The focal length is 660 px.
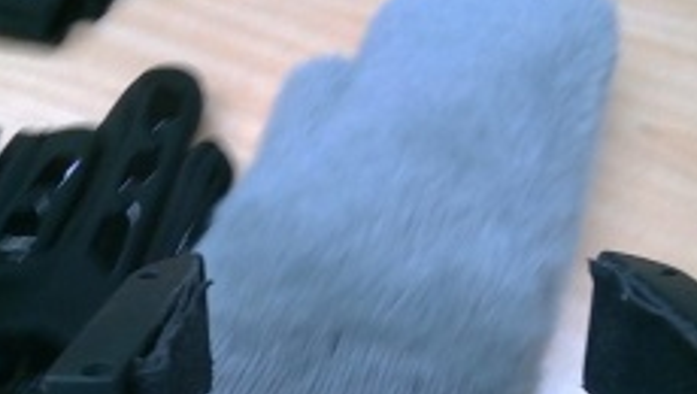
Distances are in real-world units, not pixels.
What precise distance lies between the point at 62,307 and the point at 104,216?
0.028 meters

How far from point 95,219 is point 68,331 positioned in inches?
1.28

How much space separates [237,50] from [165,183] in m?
0.076

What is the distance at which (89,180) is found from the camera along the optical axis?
186 millimetres

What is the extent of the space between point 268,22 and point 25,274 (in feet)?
0.432

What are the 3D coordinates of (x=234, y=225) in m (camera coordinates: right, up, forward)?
(-0.030, -0.008, 0.175)

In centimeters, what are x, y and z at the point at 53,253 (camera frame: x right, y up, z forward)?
(-7.8, -1.5, 17.1)

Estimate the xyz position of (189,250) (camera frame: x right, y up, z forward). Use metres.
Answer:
(-0.043, -0.015, 0.178)

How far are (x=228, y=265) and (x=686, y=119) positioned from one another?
16.3 cm

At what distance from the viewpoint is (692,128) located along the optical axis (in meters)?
0.224

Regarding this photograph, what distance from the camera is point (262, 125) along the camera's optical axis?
220 mm

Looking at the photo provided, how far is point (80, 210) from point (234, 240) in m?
0.045

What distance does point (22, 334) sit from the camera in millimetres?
158

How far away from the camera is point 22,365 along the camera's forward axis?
15.4cm

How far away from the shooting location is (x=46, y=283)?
6.53 inches

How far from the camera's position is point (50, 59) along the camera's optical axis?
0.776 ft

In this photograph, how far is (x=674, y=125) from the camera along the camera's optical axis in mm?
225

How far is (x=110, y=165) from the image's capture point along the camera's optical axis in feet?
0.621
